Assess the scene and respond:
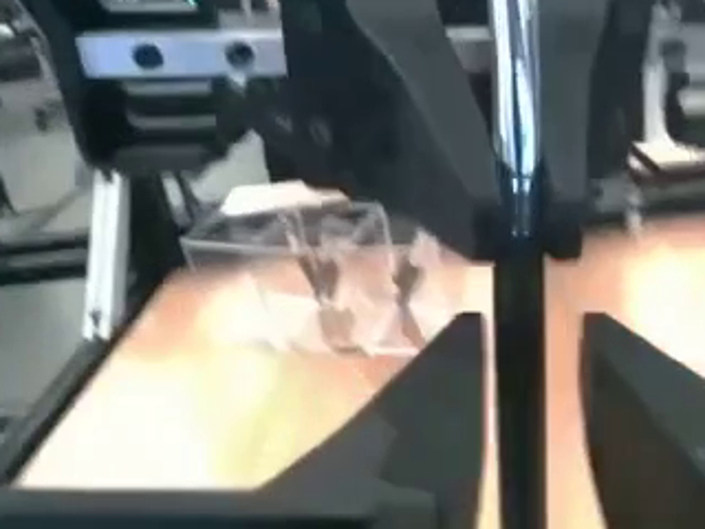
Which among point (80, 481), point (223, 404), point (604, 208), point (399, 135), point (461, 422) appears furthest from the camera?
point (604, 208)

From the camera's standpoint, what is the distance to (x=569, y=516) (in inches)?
12.97

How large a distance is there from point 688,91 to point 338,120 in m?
0.094

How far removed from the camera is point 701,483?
0.062m

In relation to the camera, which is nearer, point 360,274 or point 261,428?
point 261,428

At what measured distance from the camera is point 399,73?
12.8 cm

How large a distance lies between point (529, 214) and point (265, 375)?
0.398 m

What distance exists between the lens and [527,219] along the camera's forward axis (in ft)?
0.352

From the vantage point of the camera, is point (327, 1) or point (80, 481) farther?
point (80, 481)

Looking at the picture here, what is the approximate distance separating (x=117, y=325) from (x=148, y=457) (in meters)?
0.171

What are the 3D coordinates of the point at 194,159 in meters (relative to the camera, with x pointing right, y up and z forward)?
(-0.039, 0.027, 0.189)

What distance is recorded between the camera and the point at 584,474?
35.0cm

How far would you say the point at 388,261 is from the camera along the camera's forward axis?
1.573 ft

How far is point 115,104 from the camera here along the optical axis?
187mm

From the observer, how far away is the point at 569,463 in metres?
0.359

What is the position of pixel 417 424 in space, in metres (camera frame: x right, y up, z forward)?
(0.007, -0.016, 0.071)

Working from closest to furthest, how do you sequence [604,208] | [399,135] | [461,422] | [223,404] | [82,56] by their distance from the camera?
[461,422]
[399,135]
[82,56]
[223,404]
[604,208]

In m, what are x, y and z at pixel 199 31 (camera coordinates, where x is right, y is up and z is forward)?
(-0.035, 0.054, 0.173)

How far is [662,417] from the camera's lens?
7.1cm

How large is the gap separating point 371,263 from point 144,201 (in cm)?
24.6

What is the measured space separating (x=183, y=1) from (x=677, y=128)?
129 mm

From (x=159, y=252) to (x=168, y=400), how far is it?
0.638 ft
